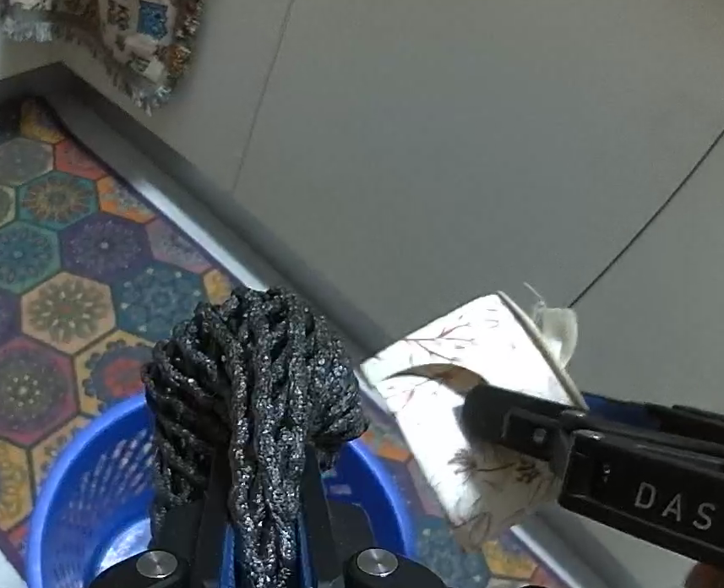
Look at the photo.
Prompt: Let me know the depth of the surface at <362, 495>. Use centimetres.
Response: 35.8 cm

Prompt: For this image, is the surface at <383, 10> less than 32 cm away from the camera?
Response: no

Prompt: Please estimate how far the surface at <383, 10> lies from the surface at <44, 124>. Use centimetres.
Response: 66.7 cm

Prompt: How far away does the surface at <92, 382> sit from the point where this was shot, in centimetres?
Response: 57.2 cm

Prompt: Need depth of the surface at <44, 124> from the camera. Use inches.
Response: 31.9 in

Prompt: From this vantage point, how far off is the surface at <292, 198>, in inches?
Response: 26.9 in

